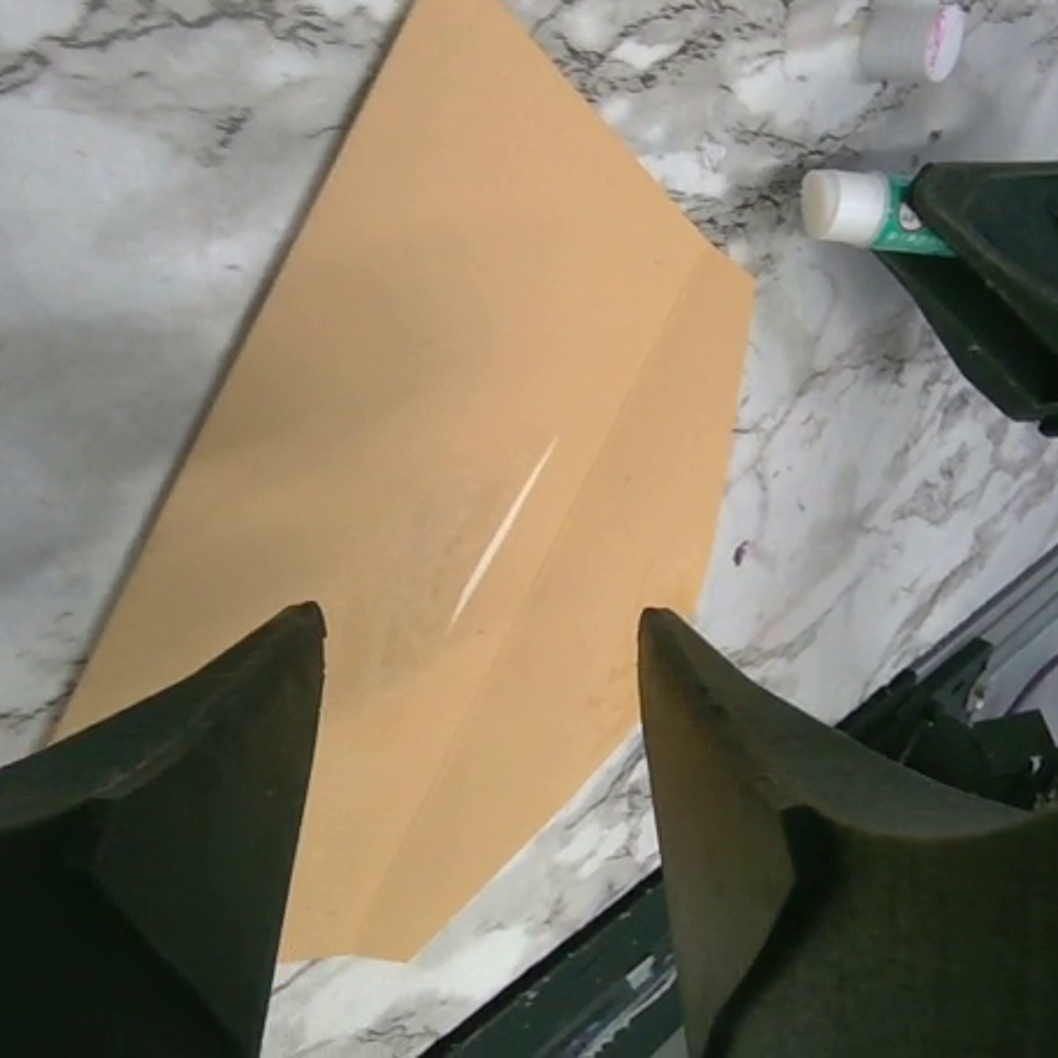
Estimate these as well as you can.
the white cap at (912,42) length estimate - 0.028 metres
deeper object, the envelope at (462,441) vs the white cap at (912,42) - The white cap
